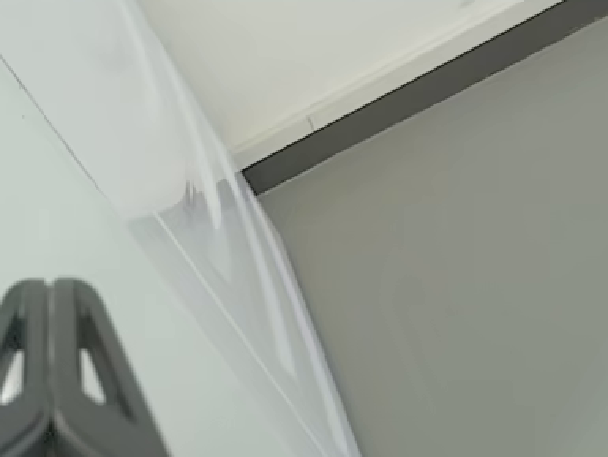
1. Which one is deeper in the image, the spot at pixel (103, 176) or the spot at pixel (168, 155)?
The spot at pixel (168, 155), by depth.
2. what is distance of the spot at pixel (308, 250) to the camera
The spot at pixel (308, 250) sits about 94.6 cm away.
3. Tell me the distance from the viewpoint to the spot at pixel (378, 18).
It's about 96.5 cm away.
